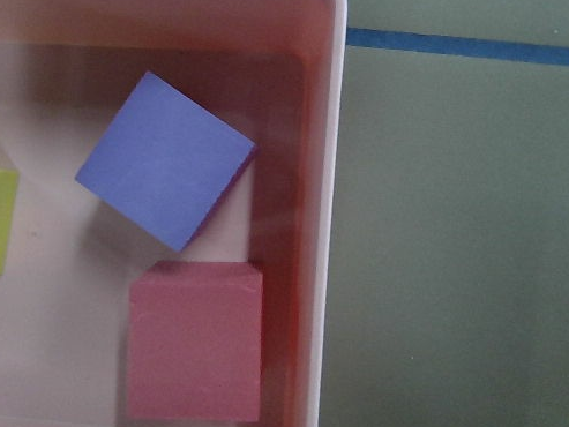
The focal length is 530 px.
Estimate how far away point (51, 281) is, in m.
0.31
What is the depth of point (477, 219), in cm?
29.5
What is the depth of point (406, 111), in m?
0.30
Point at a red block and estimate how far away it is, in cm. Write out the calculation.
Position in the image: (194, 347)
Opposite edges: (128, 339), (260, 342)
Apparent size = √((260 − 128)² + (342 − 339)²) = 132 px
True size ≈ 6.1 cm
Distance from the camera = focal length × true size / apparent size = 530 × 6.1 / 132 = 24.5 cm
